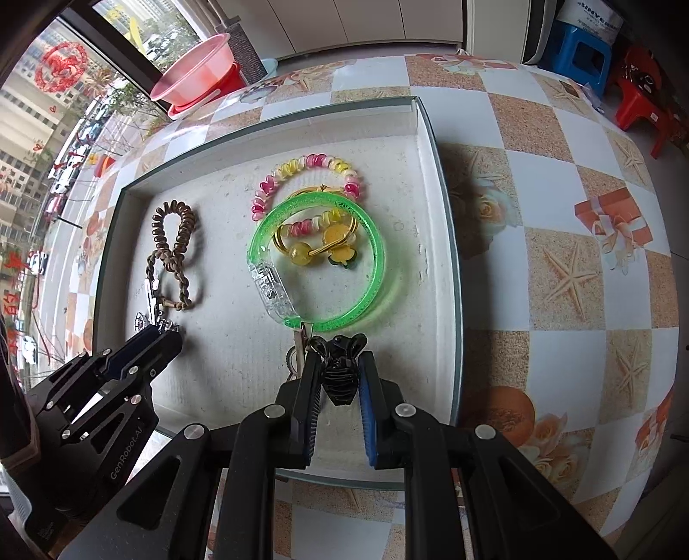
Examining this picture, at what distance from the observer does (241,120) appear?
20.0 cm

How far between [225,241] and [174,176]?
0.103 metres

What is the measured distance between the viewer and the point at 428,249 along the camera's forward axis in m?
0.141

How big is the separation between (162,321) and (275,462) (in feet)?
0.567

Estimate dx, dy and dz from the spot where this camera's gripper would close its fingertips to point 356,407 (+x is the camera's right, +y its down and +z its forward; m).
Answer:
(0.010, 0.025, 0.007)

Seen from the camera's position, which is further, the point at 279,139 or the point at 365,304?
the point at 279,139

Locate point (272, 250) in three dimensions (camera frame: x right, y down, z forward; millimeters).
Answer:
(-41, -27, 163)

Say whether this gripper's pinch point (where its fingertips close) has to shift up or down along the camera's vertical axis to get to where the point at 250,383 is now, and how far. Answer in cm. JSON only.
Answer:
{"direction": "down", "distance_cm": 1.9}

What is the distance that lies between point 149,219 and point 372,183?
0.727ft

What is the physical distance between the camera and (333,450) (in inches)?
5.30

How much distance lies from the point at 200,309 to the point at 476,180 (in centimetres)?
20.7

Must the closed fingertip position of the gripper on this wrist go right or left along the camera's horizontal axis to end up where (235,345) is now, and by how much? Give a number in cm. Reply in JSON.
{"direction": "left", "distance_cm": 6.7}

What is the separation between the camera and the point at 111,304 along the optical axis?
19.0 centimetres

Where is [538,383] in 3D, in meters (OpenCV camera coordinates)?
(0.115, 0.051, 0.113)

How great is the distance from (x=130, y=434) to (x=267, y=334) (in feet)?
0.330

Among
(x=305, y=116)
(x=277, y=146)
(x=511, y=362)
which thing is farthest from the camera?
(x=277, y=146)

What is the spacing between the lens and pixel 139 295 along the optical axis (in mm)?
197

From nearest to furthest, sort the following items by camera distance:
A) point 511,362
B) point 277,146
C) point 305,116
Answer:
point 511,362, point 305,116, point 277,146

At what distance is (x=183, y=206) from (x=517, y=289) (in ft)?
0.811

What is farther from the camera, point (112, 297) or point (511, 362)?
point (112, 297)

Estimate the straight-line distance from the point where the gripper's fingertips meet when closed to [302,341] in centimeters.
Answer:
2.4

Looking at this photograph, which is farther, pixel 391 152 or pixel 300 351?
pixel 391 152

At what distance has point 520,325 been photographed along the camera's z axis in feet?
0.401

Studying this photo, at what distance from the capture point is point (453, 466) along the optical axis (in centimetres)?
6.2

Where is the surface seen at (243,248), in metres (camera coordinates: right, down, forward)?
(-0.064, -0.031, 0.170)

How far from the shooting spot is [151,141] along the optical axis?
25.0cm

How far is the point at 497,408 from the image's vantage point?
0.386 ft
